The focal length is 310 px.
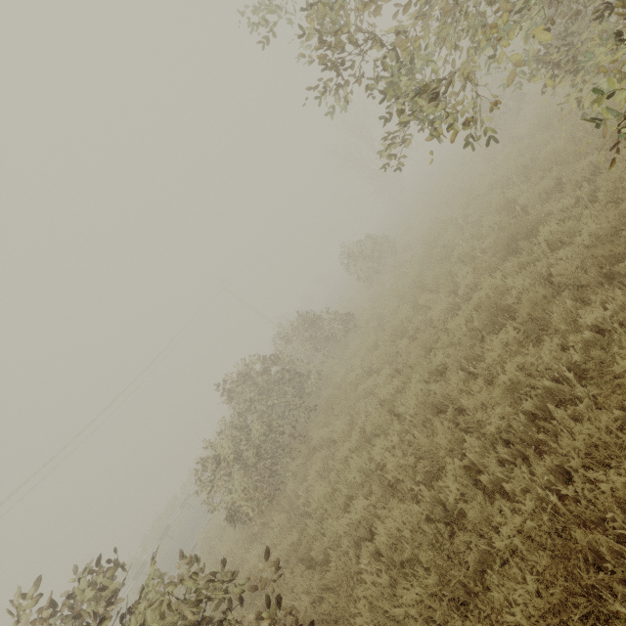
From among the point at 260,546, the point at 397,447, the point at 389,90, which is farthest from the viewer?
the point at 260,546

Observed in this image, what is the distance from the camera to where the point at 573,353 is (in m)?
3.93

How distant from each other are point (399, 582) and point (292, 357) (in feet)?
51.2

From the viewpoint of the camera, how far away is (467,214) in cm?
1123

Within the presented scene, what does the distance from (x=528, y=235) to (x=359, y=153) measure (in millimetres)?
32004

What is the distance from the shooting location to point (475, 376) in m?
5.61

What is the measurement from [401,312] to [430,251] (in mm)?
3400

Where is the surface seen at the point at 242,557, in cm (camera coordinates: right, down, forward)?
(-197, 677, 869)

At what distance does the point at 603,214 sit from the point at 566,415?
341 centimetres

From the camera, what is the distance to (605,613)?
96.5 inches

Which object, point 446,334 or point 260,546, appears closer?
point 446,334

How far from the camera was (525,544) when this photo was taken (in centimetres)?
287

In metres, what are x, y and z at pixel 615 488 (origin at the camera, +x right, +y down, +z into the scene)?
(2.47, 1.43, 2.55)

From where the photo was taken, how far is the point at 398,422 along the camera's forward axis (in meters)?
6.61

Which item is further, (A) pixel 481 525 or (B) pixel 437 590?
(A) pixel 481 525

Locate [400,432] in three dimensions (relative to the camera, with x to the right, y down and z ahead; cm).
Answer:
(169, 231, 603)

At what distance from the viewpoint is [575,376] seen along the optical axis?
392 cm

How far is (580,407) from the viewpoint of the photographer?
3416mm

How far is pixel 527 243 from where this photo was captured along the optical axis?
245 inches

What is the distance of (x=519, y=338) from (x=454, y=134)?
3131 millimetres

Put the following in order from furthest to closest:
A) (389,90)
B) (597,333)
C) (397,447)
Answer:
(397,447)
(597,333)
(389,90)

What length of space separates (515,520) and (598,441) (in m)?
1.12

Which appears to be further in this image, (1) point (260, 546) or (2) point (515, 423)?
(1) point (260, 546)
